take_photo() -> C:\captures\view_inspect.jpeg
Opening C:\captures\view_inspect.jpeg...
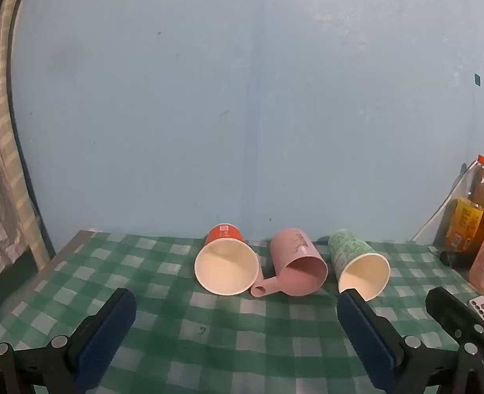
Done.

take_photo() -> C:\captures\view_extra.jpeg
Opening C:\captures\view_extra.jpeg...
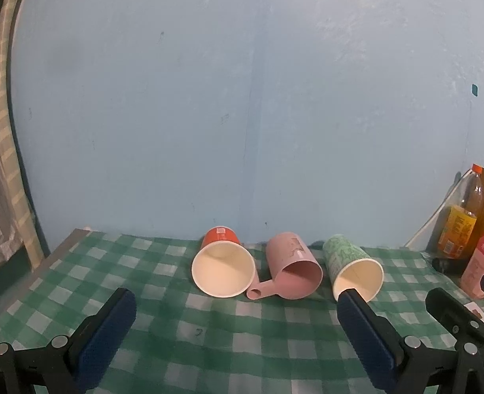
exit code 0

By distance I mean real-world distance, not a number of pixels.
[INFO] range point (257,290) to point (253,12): 456 millimeters
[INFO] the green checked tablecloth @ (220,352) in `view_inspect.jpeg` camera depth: 236 millimeters
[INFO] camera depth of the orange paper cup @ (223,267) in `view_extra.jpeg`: 351 millimeters
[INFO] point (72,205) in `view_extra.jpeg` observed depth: 436 millimeters
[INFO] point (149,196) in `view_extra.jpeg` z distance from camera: 440 millimeters
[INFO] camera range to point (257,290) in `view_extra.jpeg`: 336 millimeters
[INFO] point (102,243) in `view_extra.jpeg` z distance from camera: 408 millimeters
